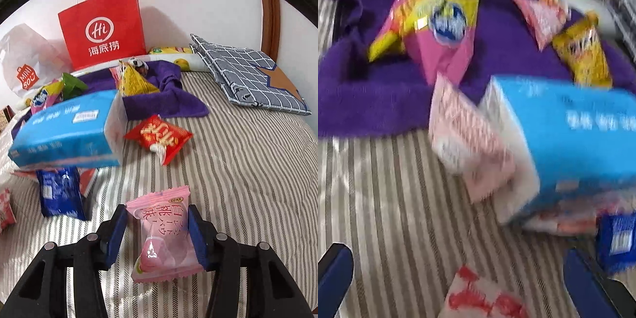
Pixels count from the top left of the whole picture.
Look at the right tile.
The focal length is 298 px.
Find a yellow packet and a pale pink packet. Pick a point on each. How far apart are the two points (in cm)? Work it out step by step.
Yellow packet: at (582, 51), depth ≈ 28.4 cm
Pale pink packet: at (466, 139), depth ≈ 17.7 cm
Difference in the image plane ≈ 16.9 cm
Depth difference = 28.4 − 17.7 = 10.7 cm
Straight-line distance = √(difference in the image plane² + depth difference²) = √(16.9² + 10.7²) = 20.0 cm
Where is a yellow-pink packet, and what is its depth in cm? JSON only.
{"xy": [432, 28], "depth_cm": 19.8}
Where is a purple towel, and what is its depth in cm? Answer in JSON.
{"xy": [365, 94], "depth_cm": 18.2}
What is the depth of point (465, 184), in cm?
20.7
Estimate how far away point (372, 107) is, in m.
0.188
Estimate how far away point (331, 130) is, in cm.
19.1
